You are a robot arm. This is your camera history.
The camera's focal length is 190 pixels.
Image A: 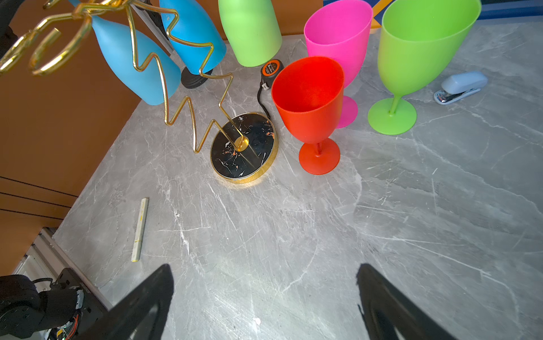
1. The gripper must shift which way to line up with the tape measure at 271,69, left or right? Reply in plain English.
Right, I think.
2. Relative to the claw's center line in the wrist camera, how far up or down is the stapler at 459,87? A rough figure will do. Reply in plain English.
Approximately 2 in up.
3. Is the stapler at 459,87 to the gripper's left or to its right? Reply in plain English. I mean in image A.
Right for the stapler at 459,87.
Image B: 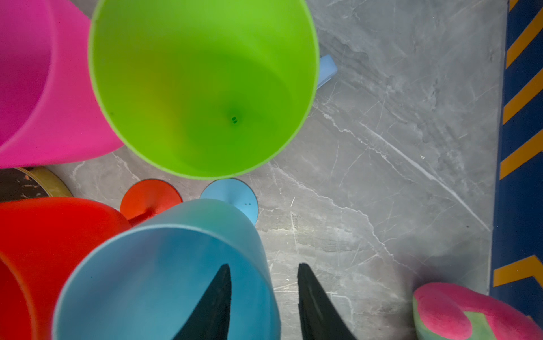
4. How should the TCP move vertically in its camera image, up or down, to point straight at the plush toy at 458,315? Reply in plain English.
Down, in the image.
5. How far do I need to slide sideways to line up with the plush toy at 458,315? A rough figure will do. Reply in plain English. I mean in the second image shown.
Maybe 7 in to the right.
